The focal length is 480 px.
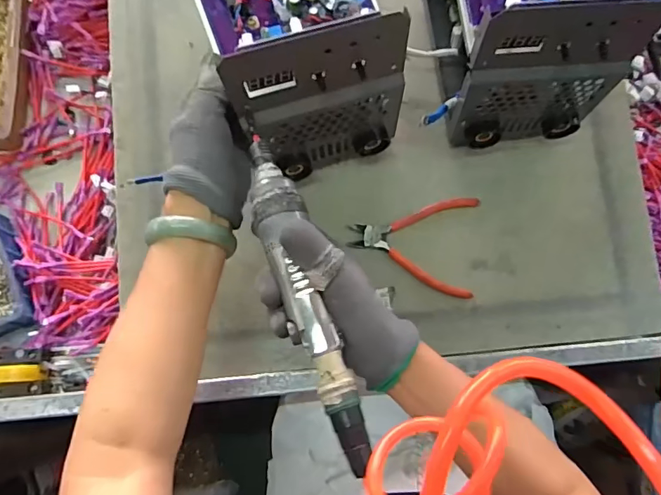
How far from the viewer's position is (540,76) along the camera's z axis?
0.439 meters

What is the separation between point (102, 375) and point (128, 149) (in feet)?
0.998

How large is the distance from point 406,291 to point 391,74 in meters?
0.216

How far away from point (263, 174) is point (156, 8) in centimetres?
34.5

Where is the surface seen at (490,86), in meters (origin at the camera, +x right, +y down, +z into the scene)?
(0.153, -0.147, 0.454)

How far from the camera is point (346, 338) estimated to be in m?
0.347

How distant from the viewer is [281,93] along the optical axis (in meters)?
0.419

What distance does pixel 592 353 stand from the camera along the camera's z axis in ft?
1.559

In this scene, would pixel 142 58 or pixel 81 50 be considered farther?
pixel 81 50

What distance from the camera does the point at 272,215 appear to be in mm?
370

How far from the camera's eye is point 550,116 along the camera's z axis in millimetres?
508

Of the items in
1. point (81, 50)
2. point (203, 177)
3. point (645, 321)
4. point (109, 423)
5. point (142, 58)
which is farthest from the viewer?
point (81, 50)

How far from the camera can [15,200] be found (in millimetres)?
644

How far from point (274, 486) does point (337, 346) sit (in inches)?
13.60

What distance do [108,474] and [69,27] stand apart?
568 mm

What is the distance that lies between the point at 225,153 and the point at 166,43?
10.51 inches

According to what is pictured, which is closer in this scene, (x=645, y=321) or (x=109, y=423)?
(x=109, y=423)

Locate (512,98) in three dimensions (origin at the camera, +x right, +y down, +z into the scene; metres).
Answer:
(0.181, -0.143, 0.470)

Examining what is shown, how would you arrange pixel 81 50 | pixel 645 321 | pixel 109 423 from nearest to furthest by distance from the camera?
pixel 109 423 < pixel 645 321 < pixel 81 50

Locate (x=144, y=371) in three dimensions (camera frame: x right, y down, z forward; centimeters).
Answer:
(-12.9, 9.0, 34.6)

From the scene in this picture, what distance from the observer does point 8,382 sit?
1.755 feet

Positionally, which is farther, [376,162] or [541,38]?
[376,162]

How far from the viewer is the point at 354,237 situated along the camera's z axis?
526 millimetres
